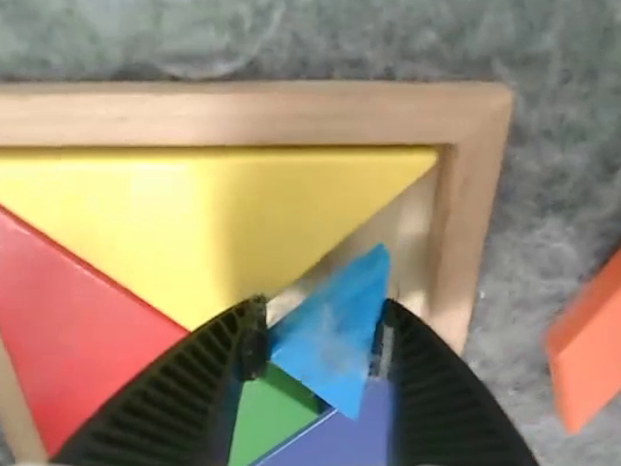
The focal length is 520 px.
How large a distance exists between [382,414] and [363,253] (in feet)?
0.168

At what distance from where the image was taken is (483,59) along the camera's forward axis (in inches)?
4.08

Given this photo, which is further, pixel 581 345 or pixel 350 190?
pixel 581 345

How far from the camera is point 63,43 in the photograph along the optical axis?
102mm

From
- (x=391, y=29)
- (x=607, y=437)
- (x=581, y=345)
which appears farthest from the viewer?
(x=607, y=437)

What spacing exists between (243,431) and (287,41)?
10.2cm

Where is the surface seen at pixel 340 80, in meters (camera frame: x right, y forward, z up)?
(0.006, 0.105, 0.031)

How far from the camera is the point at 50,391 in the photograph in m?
0.133

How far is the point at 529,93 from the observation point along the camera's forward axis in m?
0.107

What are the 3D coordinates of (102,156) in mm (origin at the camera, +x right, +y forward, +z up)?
(-41, 102, 15)

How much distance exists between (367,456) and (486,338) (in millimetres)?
49

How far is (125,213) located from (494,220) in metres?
0.082

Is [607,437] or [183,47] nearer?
[183,47]

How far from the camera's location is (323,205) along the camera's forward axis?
0.108 m

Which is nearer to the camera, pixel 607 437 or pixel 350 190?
pixel 350 190

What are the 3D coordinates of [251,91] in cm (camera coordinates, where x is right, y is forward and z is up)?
(-1.1, 9.9, 2.7)

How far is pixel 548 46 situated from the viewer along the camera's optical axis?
0.336 ft

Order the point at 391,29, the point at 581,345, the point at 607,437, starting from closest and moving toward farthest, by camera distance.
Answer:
the point at 391,29 → the point at 581,345 → the point at 607,437

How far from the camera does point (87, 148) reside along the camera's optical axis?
10.3cm

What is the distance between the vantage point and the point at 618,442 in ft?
0.541

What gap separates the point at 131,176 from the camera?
0.340ft

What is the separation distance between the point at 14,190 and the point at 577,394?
14.5 cm
